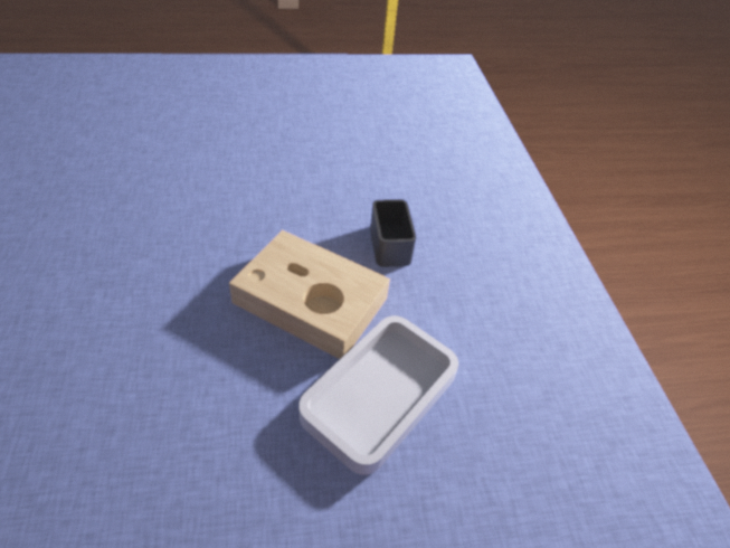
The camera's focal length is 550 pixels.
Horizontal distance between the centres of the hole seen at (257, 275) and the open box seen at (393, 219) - 17.1 centimetres
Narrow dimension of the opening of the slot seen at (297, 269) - 1.4 centimetres
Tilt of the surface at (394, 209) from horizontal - 90°
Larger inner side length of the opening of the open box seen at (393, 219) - 6.7 centimetres
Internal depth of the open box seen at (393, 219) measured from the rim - 3.8 centimetres
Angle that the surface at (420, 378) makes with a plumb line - 90°
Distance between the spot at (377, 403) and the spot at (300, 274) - 16.6 centimetres
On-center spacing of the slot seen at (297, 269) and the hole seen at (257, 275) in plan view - 4.3 centimetres
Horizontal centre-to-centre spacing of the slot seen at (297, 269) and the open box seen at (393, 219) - 13.1 centimetres
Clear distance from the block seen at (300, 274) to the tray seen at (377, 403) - 0.5 centimetres
